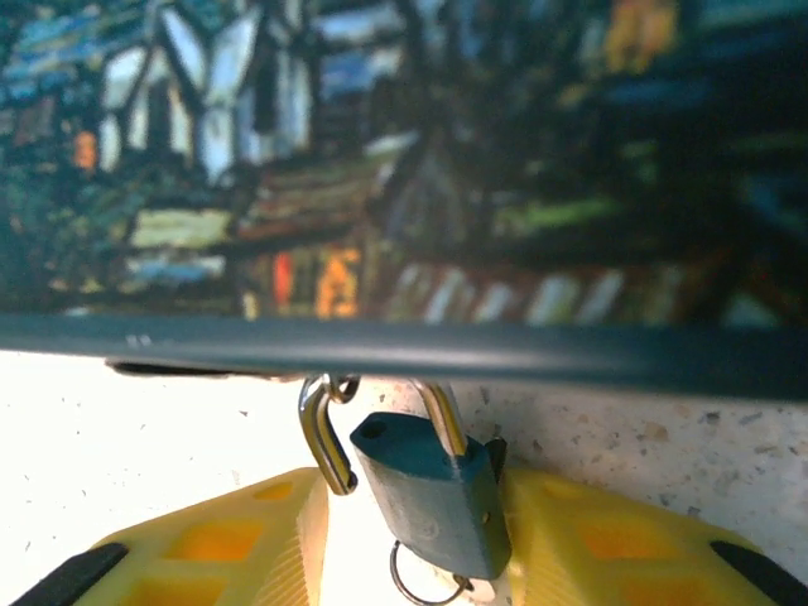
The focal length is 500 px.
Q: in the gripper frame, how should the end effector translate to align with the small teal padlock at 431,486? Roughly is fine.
3 mm right, 15 mm up
